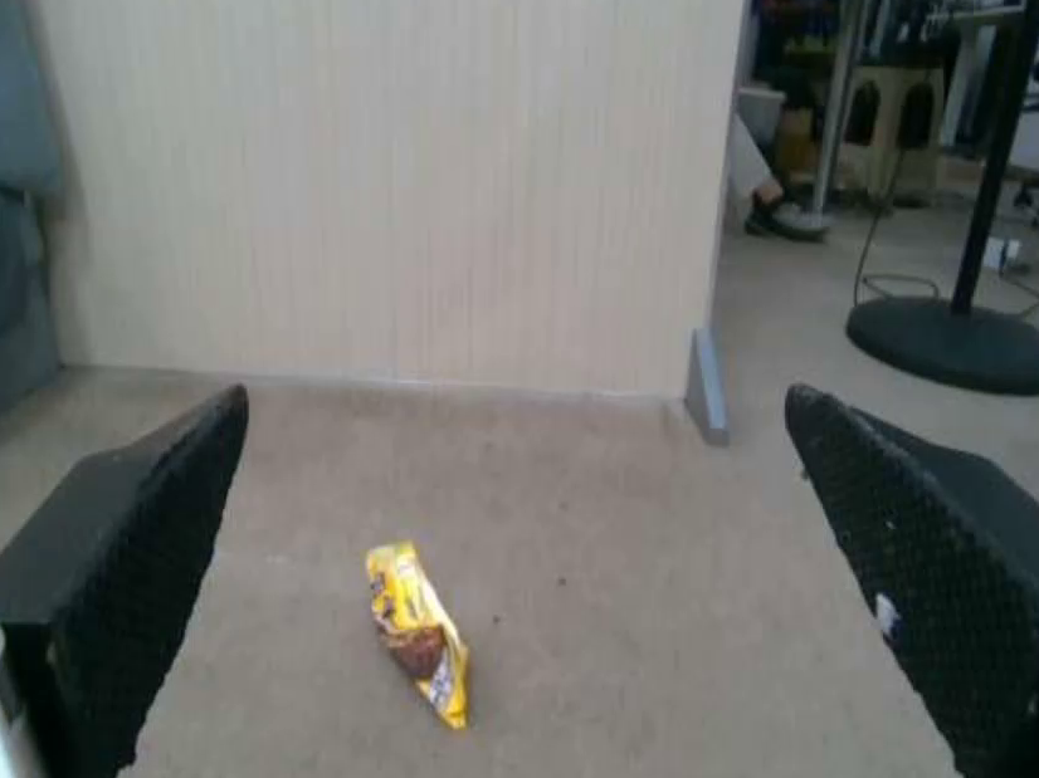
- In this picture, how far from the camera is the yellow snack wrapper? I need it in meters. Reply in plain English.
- The yellow snack wrapper sits about 0.642 meters away.
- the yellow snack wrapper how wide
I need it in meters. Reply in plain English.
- Best guess: 0.068 meters.
